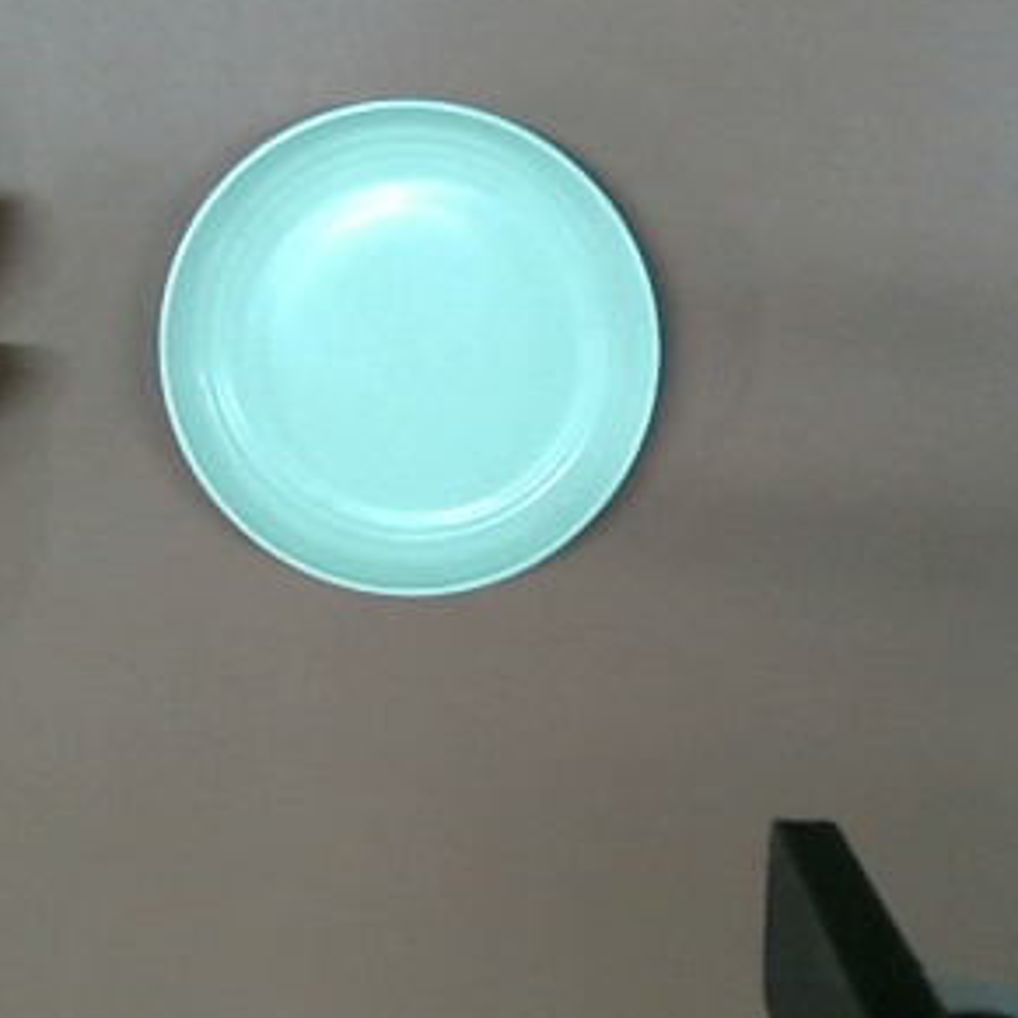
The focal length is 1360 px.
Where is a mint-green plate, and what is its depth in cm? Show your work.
Position in the image: (411, 341)
Endpoints: (162, 348), (659, 348)
Size in pixels = 659 − 162 = 497 px
Actual size ≈ 19.8 cm
Distance = focal length × actual size ÷ size in pixels = 1360 × 19.8 ÷ 497 = 54.2 cm
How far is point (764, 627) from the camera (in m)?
0.576
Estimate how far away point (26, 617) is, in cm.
59.3
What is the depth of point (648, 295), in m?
0.528
